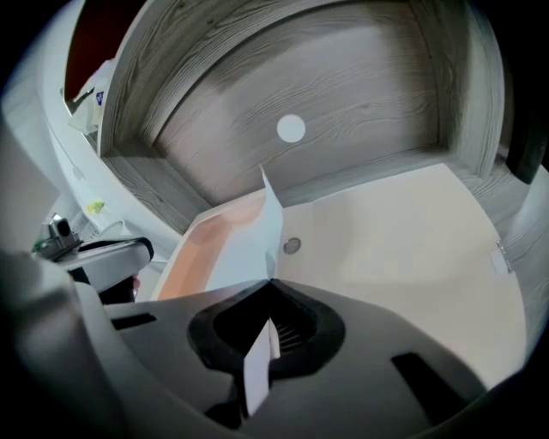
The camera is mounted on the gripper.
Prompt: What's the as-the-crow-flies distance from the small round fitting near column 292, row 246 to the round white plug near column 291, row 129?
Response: 19.6 cm

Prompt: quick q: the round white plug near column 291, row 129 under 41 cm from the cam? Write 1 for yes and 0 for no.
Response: 1

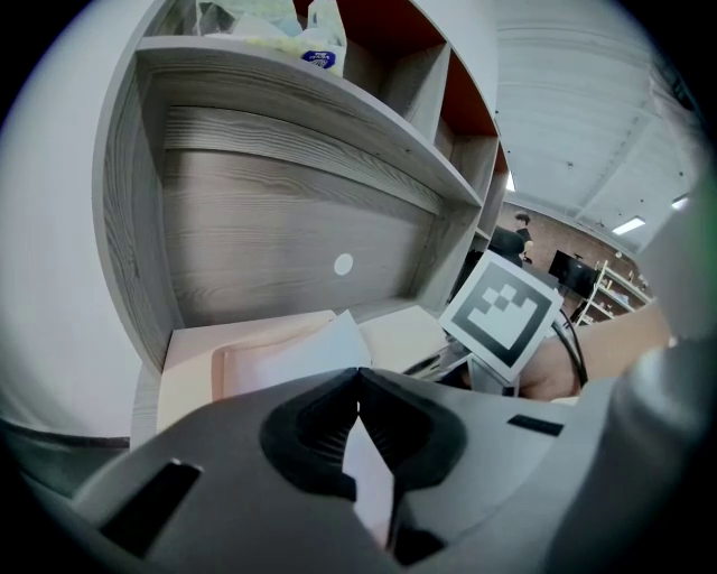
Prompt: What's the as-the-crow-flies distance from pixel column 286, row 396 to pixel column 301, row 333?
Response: 19.2 cm

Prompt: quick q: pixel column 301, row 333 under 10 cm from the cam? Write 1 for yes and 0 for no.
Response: 0

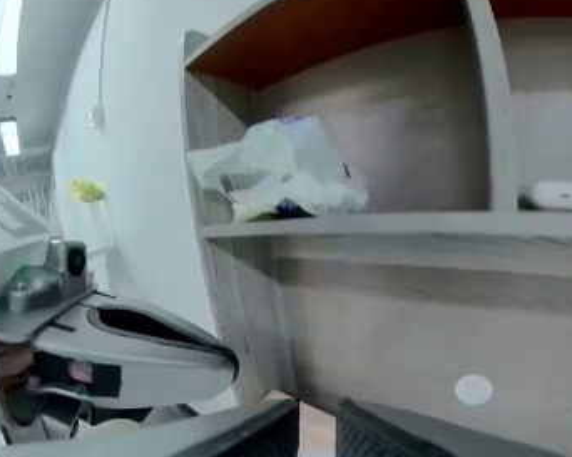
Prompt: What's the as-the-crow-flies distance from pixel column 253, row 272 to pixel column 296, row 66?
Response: 29.6 cm

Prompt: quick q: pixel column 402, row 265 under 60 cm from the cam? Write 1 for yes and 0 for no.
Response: 1

